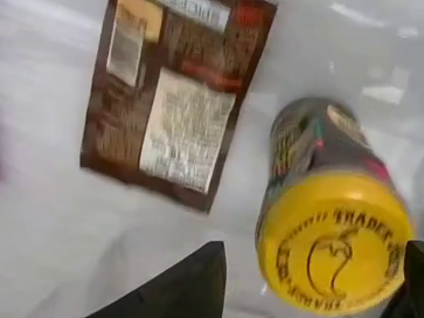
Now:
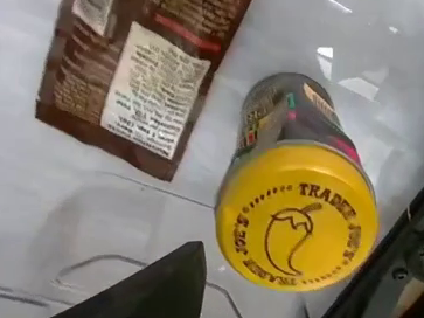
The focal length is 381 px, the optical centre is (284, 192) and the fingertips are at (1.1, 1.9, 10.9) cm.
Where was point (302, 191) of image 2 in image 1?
[338, 218]
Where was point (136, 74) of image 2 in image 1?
[167, 117]
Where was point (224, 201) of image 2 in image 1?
[264, 234]
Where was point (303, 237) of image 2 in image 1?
[343, 263]
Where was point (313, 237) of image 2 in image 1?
[353, 262]
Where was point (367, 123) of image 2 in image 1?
[394, 131]
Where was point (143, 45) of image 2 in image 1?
[171, 91]
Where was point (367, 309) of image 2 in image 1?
out of view
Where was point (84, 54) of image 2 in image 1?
[120, 105]
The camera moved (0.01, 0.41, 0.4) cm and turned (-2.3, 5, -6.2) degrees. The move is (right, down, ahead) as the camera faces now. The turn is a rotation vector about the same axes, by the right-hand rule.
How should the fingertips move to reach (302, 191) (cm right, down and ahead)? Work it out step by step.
Match in image 1: (338, 218)
Lens distortion: small
With the camera's turn undone = (338, 218) rotated by (2.3, -5, 6.2) degrees = (302, 206)
Disparity in y = 206 - 191 = 15 px
Pixels from centre = 206 - 192 = 14 px
Depth = (focal length * move down - pixels from centre * move ahead) / disparity = (381 * 0.41 - 14 * 0.4) / 15 = (156.21 - 5.6) / 15 = 150.61 / 15 = 10.0 cm
Right of the camera = (x - centre x) * depth / focal length = (302 - 284) * 10.0 / 381 = 0.5 cm
Down from the camera = (y - centre y) * depth / focal length = (191 - 192) * 10.0 / 381 = 0.0 cm
Offset = (right, down, depth) - fingertips = (0.5, 0.0, 10.0) - (1.1, 1.9, 10.9) = (-0.6, -1.9, -0.9) cm
Between the fingers? no
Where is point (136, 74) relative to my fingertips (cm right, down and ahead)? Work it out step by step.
Match in image 1: (167, 117)
Lens distortion: small, but there's too little parallax to triangulate reliably
Estimated depth ≈ 18.3 cm
Right of the camera = (x - centre x) * depth / focal length = (136 - 284) * 18.3 / 381 = -7.1 cm
Down from the camera = (y - centre y) * depth / focal length = (74 - 192) * 18.3 / 381 = -5.7 cm
Offset = (right, down, depth) - fingertips = (-7.1, -5.7, 18.3) - (1.1, 1.9, 10.9) = (-8.2, -7.6, 7.4) cm
Between the fingers? no
